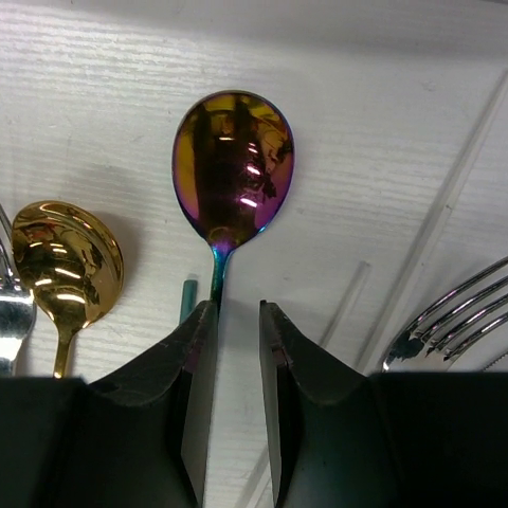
> If a detector's box for the gold spoon at (x=67, y=254) landed squarely on the iridescent rainbow spoon at (x=234, y=147), is the box displaced to the right or left of where it belongs?
[A] left
[B] right
[B] right
> Is it accurate to tell a viewer of this photo that the gold spoon at (x=67, y=254) sits on the right side of the iridescent rainbow spoon at (x=234, y=147)?
[A] yes
[B] no
[B] no
